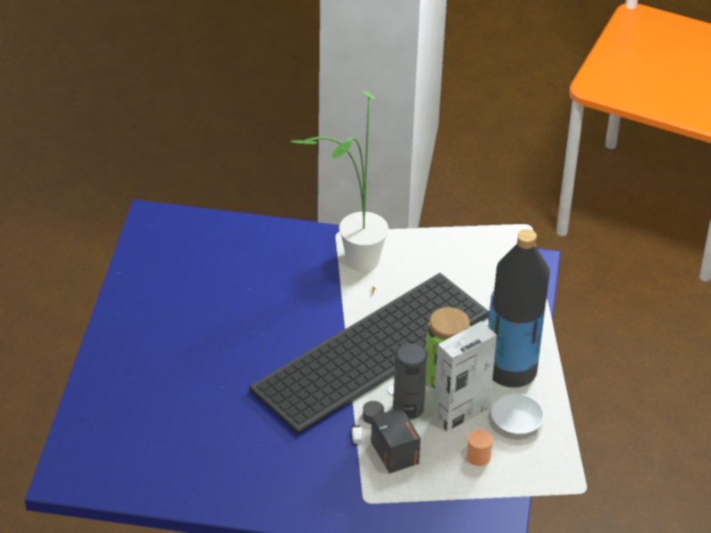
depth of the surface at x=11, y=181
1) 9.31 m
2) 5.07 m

2) 5.07 m

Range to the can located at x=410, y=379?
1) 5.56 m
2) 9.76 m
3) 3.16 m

3) 3.16 m

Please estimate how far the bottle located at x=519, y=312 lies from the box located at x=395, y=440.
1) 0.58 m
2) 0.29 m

2) 0.29 m

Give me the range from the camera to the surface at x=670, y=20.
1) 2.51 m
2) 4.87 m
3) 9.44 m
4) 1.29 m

2) 4.87 m

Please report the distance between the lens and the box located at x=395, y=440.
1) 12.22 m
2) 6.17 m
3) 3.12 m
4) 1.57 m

3) 3.12 m

